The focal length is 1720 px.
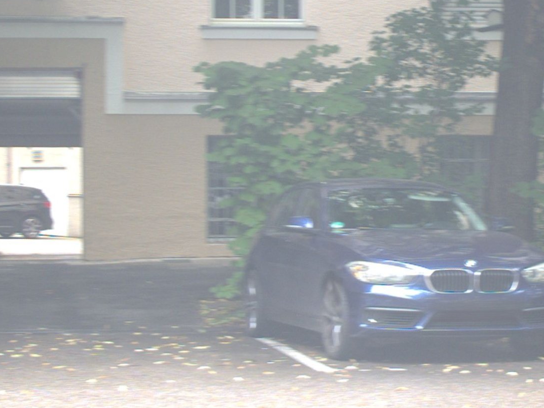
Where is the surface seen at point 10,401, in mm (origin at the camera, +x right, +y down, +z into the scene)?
(-1589, 1191, 10458)

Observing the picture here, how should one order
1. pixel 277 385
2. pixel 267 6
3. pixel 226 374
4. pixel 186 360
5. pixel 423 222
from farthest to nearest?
pixel 267 6, pixel 423 222, pixel 186 360, pixel 226 374, pixel 277 385

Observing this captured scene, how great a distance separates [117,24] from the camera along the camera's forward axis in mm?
23027

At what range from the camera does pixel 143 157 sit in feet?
75.8

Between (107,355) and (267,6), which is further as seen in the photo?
(267,6)

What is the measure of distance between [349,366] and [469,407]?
283 cm

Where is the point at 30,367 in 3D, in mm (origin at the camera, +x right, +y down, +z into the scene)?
(-1764, 1187, 12575)

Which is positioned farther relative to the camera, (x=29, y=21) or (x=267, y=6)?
(x=267, y=6)

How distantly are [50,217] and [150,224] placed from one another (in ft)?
92.0

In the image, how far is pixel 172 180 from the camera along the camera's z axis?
23175 millimetres

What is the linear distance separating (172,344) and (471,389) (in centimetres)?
434

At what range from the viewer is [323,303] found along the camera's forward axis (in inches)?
538

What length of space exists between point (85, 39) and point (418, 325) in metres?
11.5

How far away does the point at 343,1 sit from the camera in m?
23.5

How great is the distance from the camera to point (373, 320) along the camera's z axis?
12539mm

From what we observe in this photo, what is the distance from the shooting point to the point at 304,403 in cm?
1033

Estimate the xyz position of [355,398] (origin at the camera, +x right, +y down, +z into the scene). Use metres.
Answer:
(0.51, 1.18, 10.46)

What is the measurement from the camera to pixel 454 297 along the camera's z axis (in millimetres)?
12477

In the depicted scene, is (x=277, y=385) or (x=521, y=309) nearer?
(x=277, y=385)

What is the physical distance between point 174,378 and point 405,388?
5.44 ft

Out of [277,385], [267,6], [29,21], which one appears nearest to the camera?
[277,385]

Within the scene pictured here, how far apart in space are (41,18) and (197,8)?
2101 millimetres

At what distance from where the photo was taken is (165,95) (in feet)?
76.0
